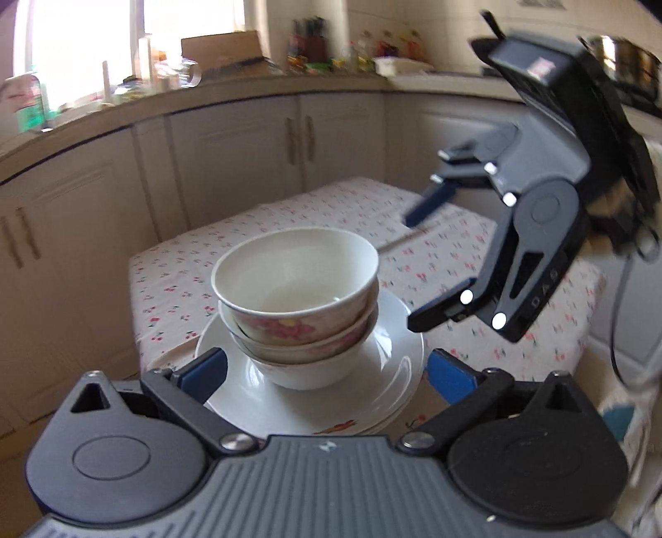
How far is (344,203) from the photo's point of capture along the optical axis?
0.599 m

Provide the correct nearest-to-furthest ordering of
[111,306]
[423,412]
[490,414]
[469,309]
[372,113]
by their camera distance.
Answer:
[490,414] < [469,309] < [423,412] < [111,306] < [372,113]

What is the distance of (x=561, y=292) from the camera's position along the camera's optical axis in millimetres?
317

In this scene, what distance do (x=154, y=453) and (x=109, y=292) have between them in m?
0.840

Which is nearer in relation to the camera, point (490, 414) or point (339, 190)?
point (490, 414)

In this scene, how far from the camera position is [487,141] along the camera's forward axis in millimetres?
174

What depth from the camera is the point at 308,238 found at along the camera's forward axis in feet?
0.794

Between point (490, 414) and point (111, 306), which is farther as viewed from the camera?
point (111, 306)

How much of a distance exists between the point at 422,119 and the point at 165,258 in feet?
2.921

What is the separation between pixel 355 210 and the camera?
1.865ft

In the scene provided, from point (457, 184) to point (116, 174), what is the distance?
28.91 inches

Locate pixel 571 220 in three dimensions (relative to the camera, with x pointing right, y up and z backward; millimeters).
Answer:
(102, 24, -97)

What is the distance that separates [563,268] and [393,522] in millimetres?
117

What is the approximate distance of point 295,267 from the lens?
243 mm

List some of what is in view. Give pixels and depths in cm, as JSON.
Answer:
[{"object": "cherry-print tabletop", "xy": [174, 282], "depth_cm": 40.3}, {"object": "stacked plates", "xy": [389, 364], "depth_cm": 23.7}]

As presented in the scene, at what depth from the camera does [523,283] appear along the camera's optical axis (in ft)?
0.377

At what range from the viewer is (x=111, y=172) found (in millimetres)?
570

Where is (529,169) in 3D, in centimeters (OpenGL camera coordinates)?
(10.7, 5.8, -13.1)
